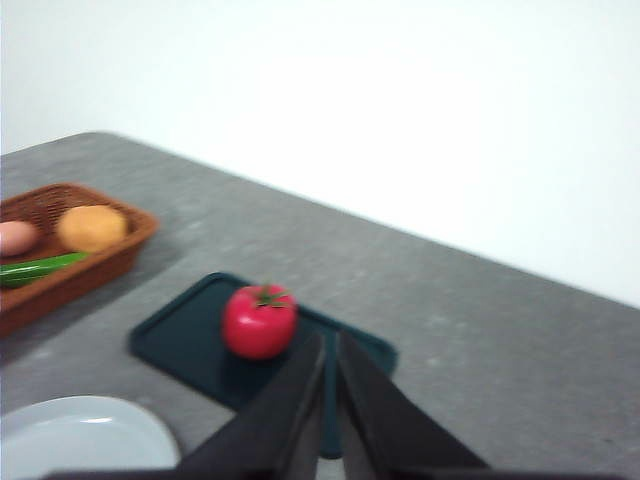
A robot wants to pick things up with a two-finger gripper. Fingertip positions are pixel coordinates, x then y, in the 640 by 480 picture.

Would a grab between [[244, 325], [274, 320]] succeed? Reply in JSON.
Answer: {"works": false, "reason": "too_narrow"}

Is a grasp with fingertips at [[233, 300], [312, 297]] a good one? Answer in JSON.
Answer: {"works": false, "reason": "slips"}

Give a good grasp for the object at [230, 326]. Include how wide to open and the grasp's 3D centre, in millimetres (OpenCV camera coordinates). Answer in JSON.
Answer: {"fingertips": [[215, 322], [302, 325]], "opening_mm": 90, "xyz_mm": [-72, 90, 475]}

